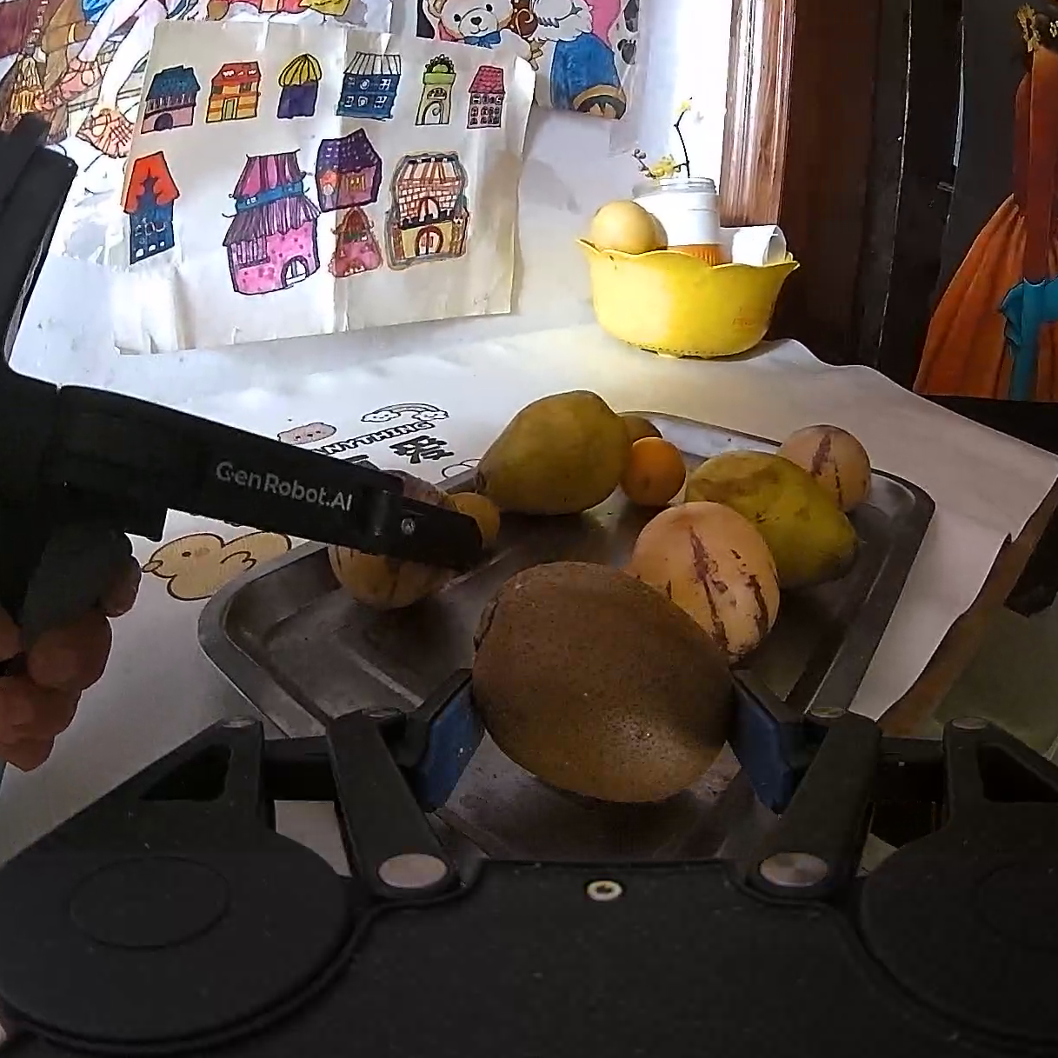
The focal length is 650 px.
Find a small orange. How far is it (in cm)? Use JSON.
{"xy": [652, 479], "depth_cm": 30.6}
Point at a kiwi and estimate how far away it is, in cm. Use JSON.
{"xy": [599, 687], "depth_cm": 11.9}
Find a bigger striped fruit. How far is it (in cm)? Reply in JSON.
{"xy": [710, 561], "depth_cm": 19.1}
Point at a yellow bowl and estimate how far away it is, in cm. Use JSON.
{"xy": [667, 302], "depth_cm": 53.1}
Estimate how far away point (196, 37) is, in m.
0.292
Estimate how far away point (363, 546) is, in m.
0.148
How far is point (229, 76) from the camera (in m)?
0.330
